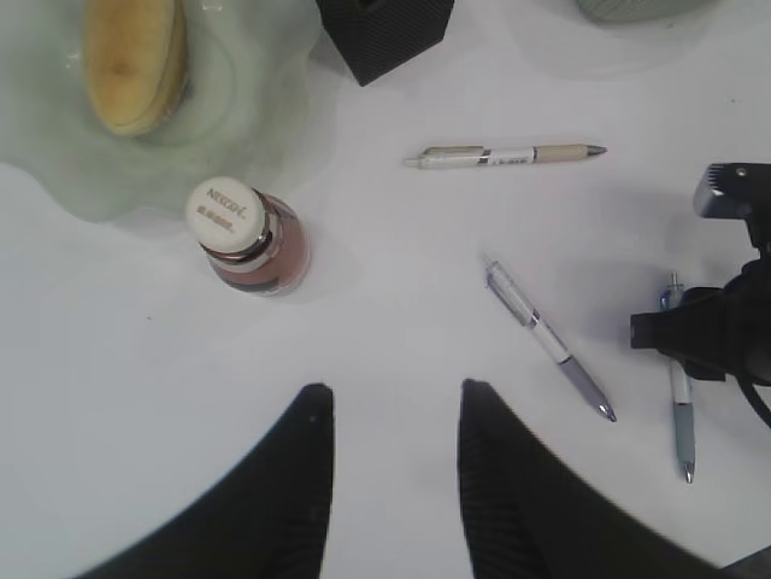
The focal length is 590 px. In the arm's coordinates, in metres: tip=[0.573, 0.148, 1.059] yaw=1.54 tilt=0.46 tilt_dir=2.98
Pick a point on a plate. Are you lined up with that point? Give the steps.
Plate: at (239, 115)
Spot straight below the gripper: (361, 352)
Gap right in the picture ≈ -0.089 m
Gap up in the picture ≈ 0.166 m
Picture right, in the arm's axes = (cos(yaw), sin(yaw)) = (cos(1.54), sin(1.54)) = (0.031, 1.000)
Picture up, in the arm's axes = (-sin(yaw), cos(yaw)) = (-1.000, 0.031)
Move = gap right × picture right + gap up × picture up = -0.089 × (0.031, 1.000) + 0.166 × (-1.000, 0.031) = (-0.169, -0.084) m
Goal = tip + move = (0.573, 0.148) + (-0.169, -0.084) = (0.404, 0.064) m
Length of the move = √((-0.169)² + (-0.084)²) = 0.189 m
Lined up (within 0.02 m)? 0.189 ≥ 0.02, so no
